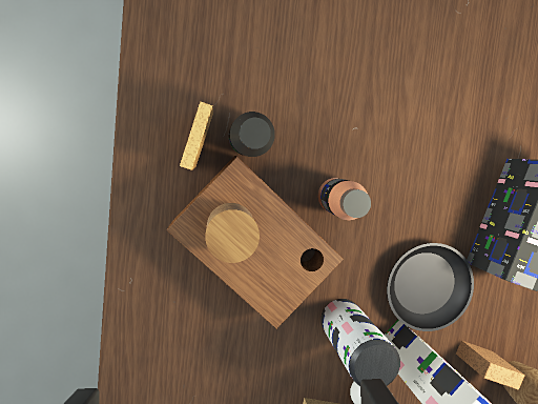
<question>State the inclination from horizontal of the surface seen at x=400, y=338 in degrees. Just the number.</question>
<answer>90</answer>
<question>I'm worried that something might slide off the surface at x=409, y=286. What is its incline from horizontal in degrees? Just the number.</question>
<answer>0</answer>
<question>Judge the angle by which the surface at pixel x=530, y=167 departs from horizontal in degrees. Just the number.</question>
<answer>90</answer>
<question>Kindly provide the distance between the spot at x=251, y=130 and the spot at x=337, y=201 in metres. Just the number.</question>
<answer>0.125</answer>
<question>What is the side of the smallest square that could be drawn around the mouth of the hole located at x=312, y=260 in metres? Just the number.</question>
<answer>0.026</answer>
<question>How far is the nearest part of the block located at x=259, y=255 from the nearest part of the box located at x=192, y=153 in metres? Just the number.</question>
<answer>0.024</answer>
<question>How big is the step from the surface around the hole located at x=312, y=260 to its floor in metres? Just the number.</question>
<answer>0.047</answer>
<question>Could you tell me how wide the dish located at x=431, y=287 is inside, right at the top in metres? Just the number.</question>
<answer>0.107</answer>
